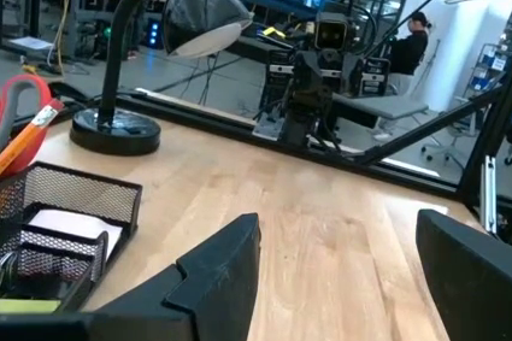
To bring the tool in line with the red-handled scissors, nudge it left.
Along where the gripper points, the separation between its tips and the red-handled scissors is 16 cm.
